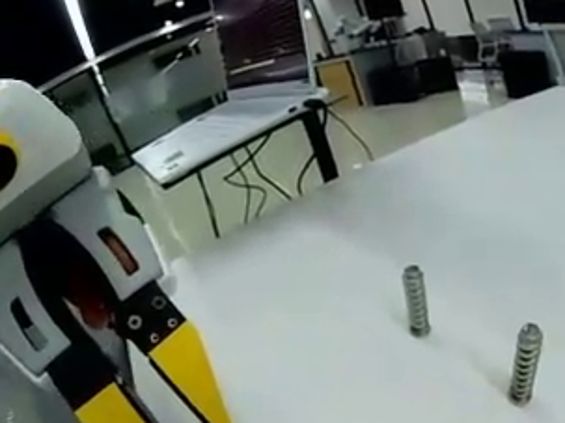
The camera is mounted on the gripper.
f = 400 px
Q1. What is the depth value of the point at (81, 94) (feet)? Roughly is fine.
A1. 17

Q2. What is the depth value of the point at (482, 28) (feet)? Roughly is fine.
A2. 15

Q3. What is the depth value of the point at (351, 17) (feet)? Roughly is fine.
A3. 17

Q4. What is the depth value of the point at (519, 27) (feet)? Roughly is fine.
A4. 14

